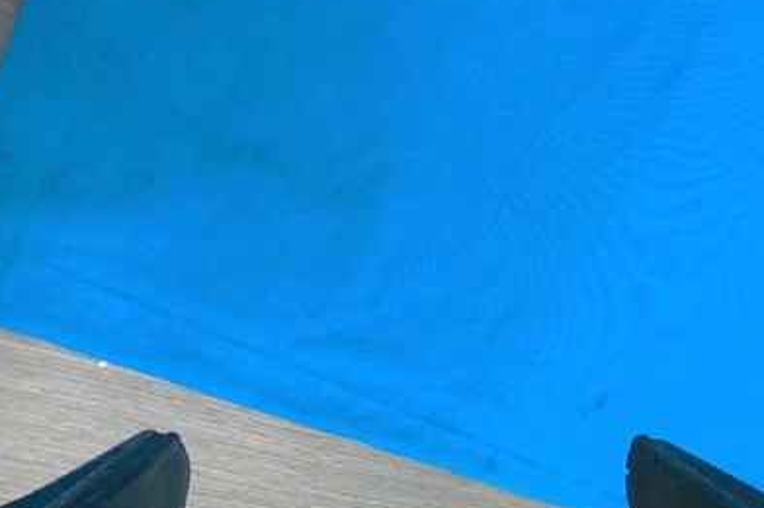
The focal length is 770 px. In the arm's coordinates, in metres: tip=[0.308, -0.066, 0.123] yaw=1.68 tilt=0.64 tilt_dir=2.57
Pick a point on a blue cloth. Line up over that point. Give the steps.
Blue cloth: pixel (483, 178)
Spot straight below the gripper: (257, 291)
Offset right in the image ≈ 0.079 m
Offset up in the image ≈ 0.031 m
Image right, in the arm's axes = (cos(yaw), sin(yaw)) = (cos(1.68), sin(1.68)) = (-0.109, 0.994)
Image up, in the arm's axes = (-sin(yaw), cos(yaw)) = (-0.994, -0.109)
Move = offset right * image right + offset up * image up = 0.079 * (-0.109, 0.994) + 0.031 * (-0.994, -0.109) = (-0.039, 0.075) m
New position = tip + move = (0.308, -0.066) + (-0.039, 0.075) = (0.269, 0.009) m
Distance to move = sqrt((-0.039)^2 + 0.075^2) = 0.085 m
Lined up to begin with (within 0.02 m)? 0.085 >= 0.02, so no
